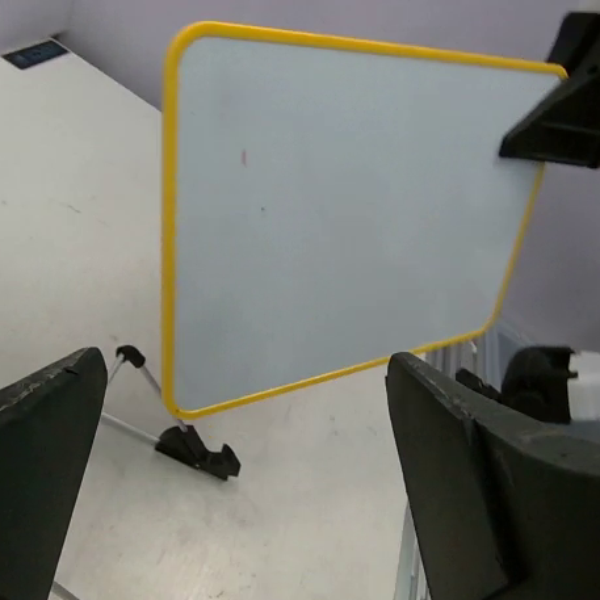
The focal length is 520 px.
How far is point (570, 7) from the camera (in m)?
0.59
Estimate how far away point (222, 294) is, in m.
0.28
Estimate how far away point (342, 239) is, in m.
0.31
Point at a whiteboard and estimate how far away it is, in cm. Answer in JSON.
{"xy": [345, 213], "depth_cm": 30.4}
